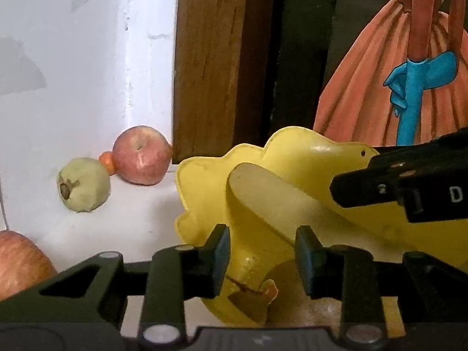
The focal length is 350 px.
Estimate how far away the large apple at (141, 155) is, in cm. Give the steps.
Real size ≈ 6.5 cm
Endpoints: (132, 183), (151, 127)
Size in pixels = √((151 − 132)² + (183 − 127)²) = 59 px
Distance = focal length × real size ÷ size in pixels = 350 × 6.5 ÷ 59 = 38.6 cm
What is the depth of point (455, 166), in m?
0.103
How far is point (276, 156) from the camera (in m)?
0.273
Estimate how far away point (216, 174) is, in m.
0.229
